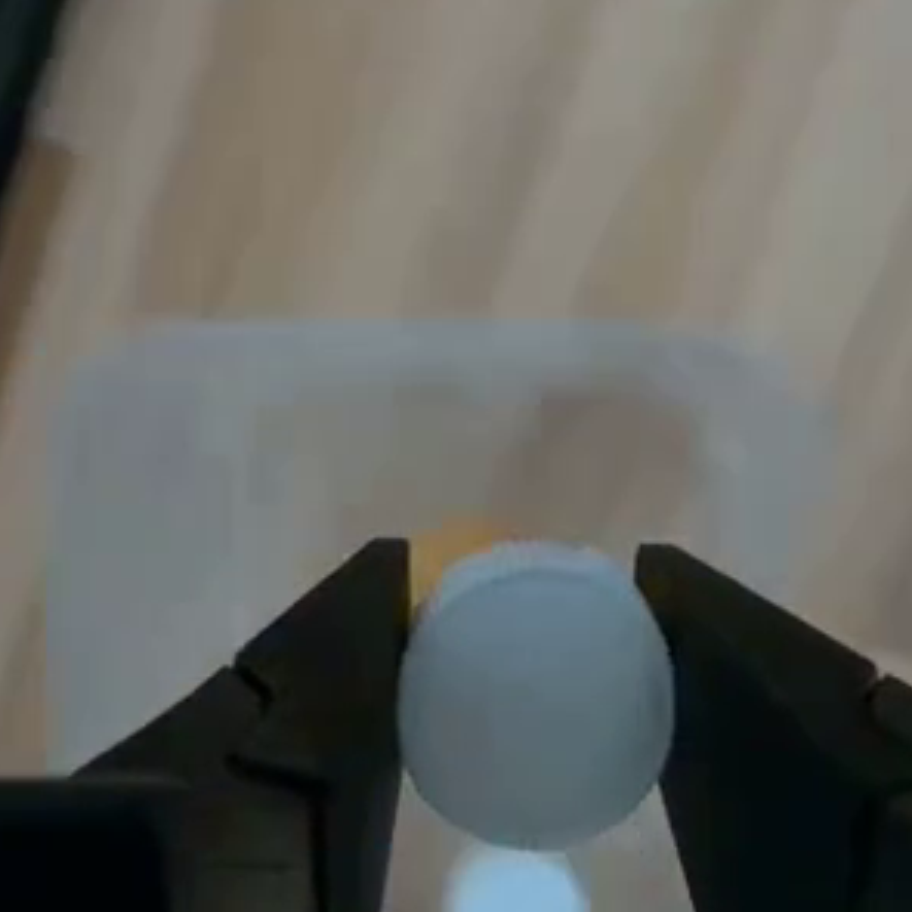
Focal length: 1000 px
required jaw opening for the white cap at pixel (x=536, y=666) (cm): 2.4
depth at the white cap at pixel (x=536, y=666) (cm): 8.3
